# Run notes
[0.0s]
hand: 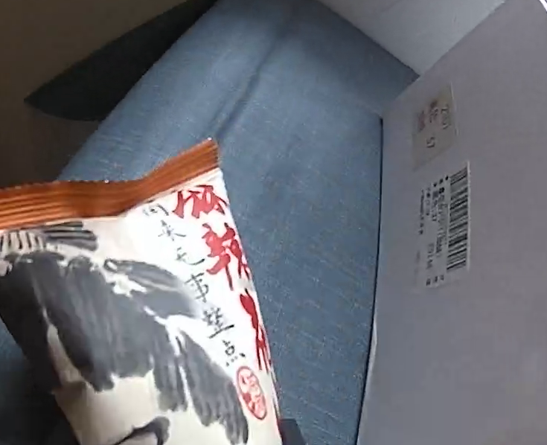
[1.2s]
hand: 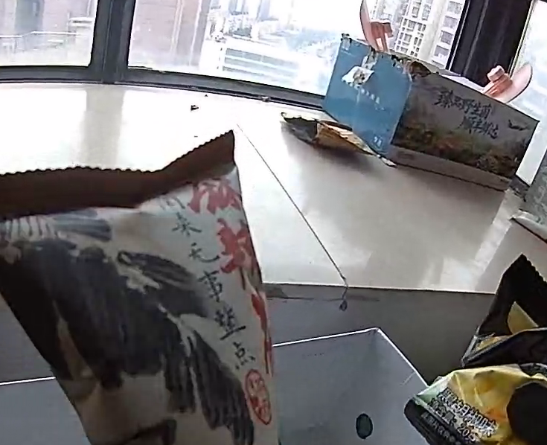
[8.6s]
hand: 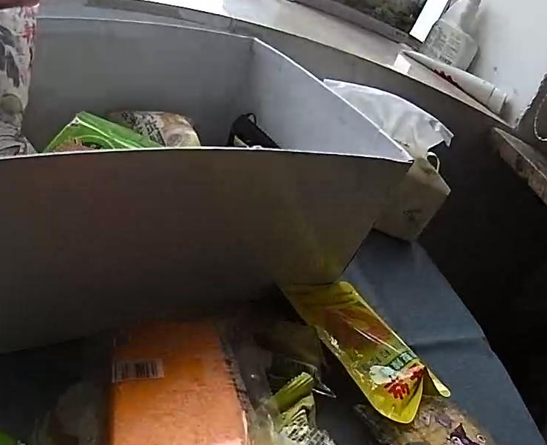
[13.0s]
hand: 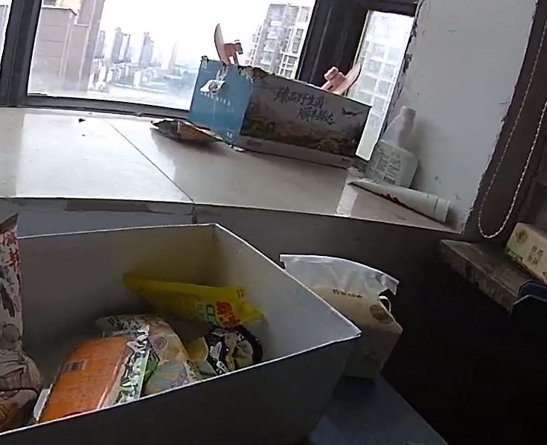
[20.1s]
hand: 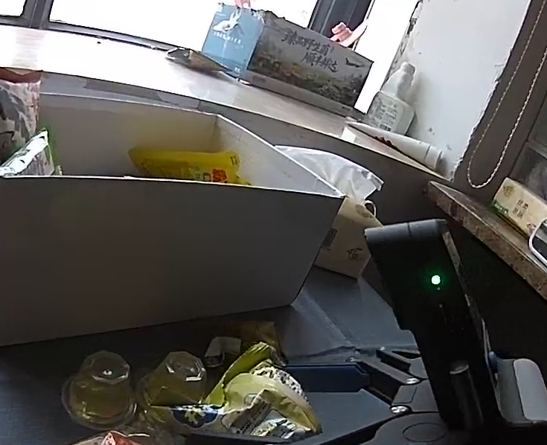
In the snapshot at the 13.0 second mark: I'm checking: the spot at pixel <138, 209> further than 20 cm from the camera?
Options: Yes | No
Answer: Yes
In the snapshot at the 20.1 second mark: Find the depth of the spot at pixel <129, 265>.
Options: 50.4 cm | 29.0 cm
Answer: 29.0 cm
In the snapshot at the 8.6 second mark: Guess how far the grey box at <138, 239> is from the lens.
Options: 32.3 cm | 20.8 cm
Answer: 20.8 cm
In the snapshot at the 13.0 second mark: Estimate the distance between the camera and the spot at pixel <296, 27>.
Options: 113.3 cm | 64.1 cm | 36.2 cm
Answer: 113.3 cm
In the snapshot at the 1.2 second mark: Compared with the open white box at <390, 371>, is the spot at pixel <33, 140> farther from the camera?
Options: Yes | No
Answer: Yes
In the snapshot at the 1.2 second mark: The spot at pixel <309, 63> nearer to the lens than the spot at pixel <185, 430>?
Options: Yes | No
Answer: No
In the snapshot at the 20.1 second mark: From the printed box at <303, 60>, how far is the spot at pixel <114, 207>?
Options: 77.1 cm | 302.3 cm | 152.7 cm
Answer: 77.1 cm
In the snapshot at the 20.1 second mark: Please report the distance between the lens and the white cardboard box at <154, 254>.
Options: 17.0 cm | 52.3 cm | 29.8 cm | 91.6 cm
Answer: 29.8 cm
